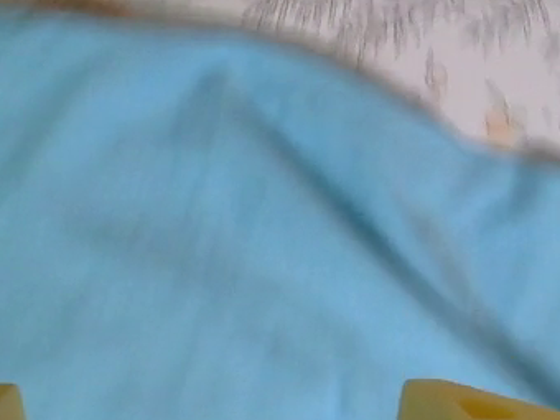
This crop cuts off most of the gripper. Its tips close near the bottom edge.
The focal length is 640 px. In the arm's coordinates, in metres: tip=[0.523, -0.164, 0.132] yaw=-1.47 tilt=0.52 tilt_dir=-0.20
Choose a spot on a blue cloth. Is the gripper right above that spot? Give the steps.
Blue cloth: pixel (191, 233)
Spot straight below the gripper: (150, 299)
Offset right in the image ≈ 0.014 m
Offset up in the image ≈ 0.021 m
Image right, in the arm's axes = (cos(yaw), sin(yaw)) = (cos(-1.47), sin(-1.47)) = (0.101, -0.995)
Image up, in the arm's axes = (-sin(yaw), cos(yaw)) = (0.995, 0.101)
Move = offset right × image right + offset up × image up = 0.014 × (0.101, -0.995) + 0.021 × (0.995, 0.101) = (0.022, -0.012) m
Target = tip + move = (0.523, -0.164) + (0.022, -0.012) = (0.545, -0.176) m
Distance to move = √(0.022² + (-0.012)²) = 0.025 m
Lined up (within 0.02 m)? 0.025 ≥ 0.02, so no
